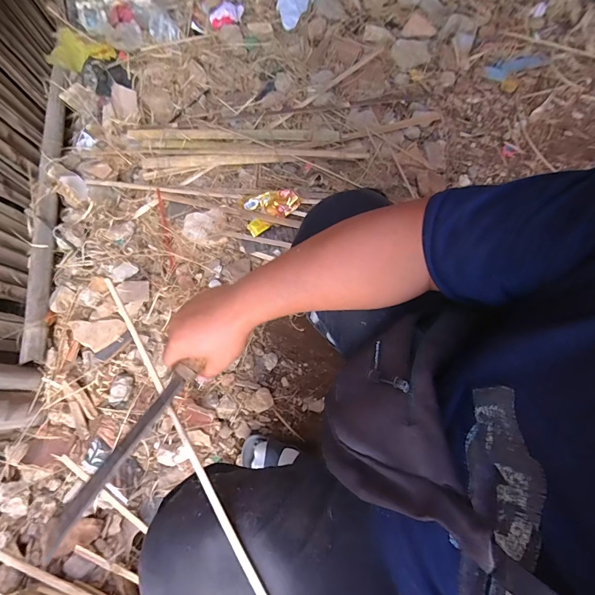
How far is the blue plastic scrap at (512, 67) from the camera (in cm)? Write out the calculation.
Edge pixels: (486, 78), (545, 56)
Actual size ≈ 17.3 cm
Size in pixels = √((545 − 486)² + (78 − 56)²) = 63 px
Focal length ≈ 360 px
Distance from the camera = focal length × actual size / size in pixels = 360 × 17.3 / 63 = 98.9 cm
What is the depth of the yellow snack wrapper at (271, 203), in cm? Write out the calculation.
Edge pixels: (243, 203), (300, 203)
Actual size ≈ 14.1 cm
Size in pixels = 300 − 243 = 57 px
Distance from the camera = focal length × actual size / size in pixels = 360 × 14.1 / 57 = 89.1 cm
